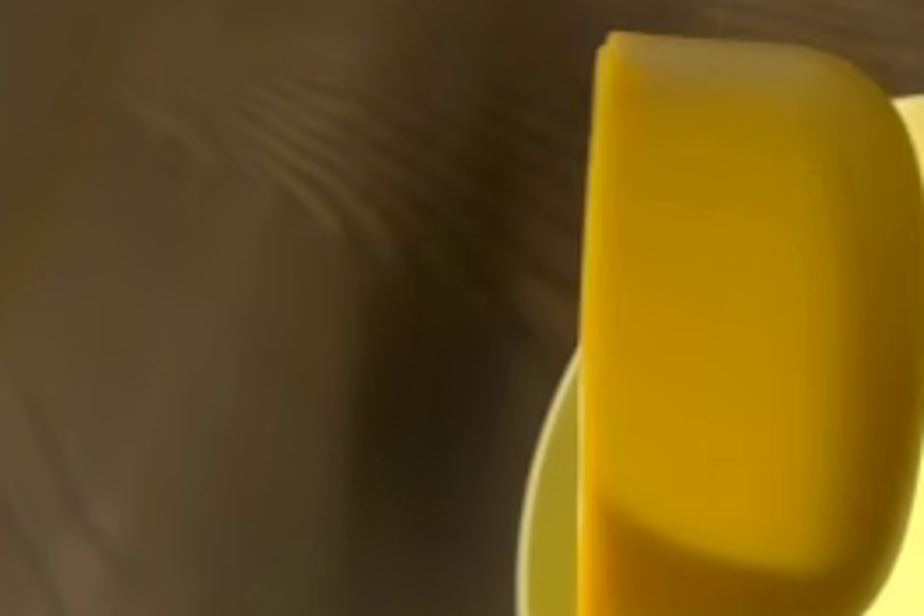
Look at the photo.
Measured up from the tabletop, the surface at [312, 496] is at 0 mm.
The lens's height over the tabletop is 211 mm.
